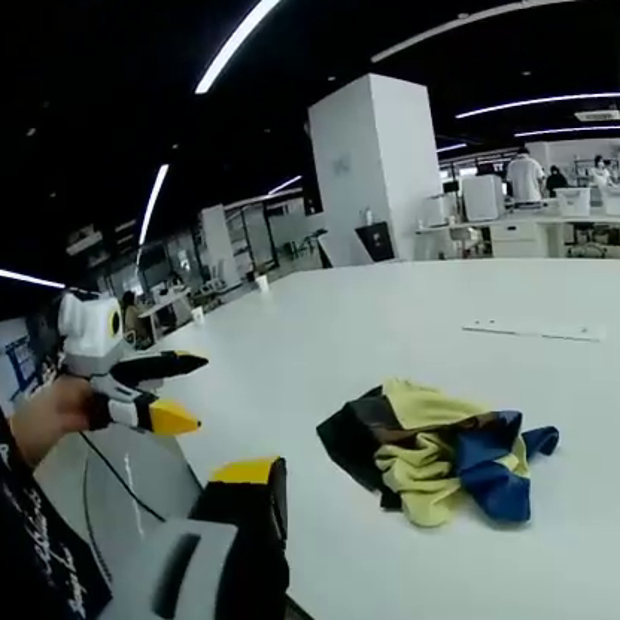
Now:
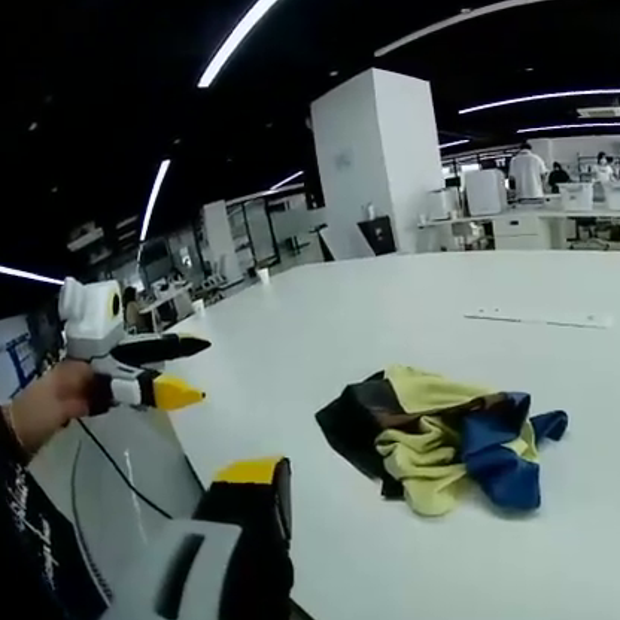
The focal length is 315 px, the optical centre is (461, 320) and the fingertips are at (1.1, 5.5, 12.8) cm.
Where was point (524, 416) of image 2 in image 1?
[516, 433]
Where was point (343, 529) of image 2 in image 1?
[344, 539]
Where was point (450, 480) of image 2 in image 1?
[446, 494]
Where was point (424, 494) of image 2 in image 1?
[420, 506]
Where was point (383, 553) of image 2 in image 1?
[383, 561]
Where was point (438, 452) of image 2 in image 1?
[435, 466]
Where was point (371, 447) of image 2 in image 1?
[371, 462]
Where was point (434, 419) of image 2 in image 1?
[430, 435]
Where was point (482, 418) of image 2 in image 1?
[475, 435]
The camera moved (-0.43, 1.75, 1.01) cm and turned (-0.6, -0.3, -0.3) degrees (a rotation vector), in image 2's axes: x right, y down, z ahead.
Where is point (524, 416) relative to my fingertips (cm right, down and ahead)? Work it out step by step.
Same point in image 1: (516, 433)
Lens distortion: too large to triangulate
Estimated depth ≈ 29.5 cm
Right of the camera ≈ 6.2 cm
Down from the camera ≈ 9.4 cm
From the fingertips = (right, down, depth) − fingertips = (6.2, 9.4, 29.5) − (1.1, 5.5, 12.8) = (5.1, 3.9, 16.7) cm
Between the fingers? no
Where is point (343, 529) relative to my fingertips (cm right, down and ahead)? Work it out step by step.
Same point in image 1: (344, 539)
Lens distortion: too large to triangulate
Estimated depth ≈ 23.5 cm
Right of the camera ≈ -11.2 cm
Down from the camera ≈ 19.9 cm
From the fingertips = (right, down, depth) − fingertips = (-11.2, 19.9, 23.5) − (1.1, 5.5, 12.8) = (-12.3, 14.4, 10.7) cm
Between the fingers? no
